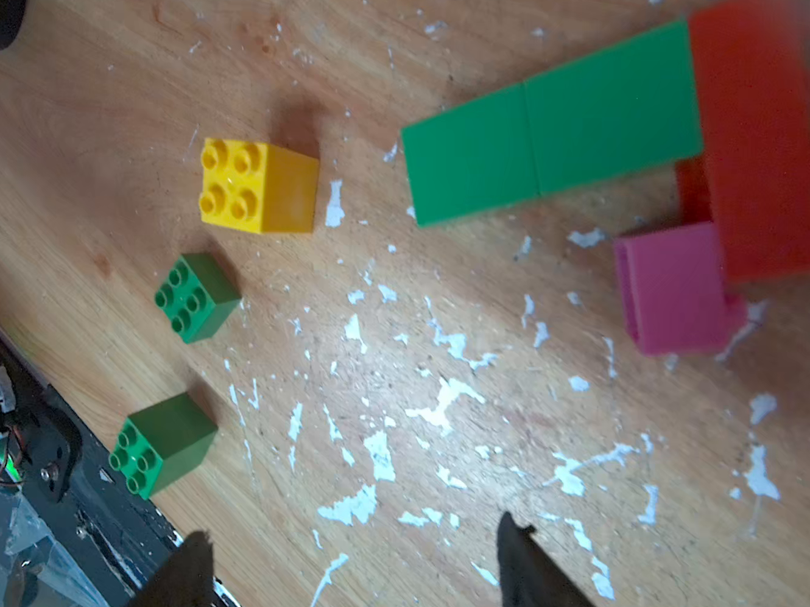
- Dragging the yellow cube @ (260, 181) to the right in the image: away from the centre or toward the centre?
= toward the centre
- A curtain is lowered over the photo from its top edge. Which of the yellow cube @ (260, 181) or the green brick @ (167, 435) gets covered first?
= the yellow cube
- If arms enter from the left and right edges of the photo and the nearer arm always does the grasp, should the left arm take the green brick @ (167, 435)?
= yes
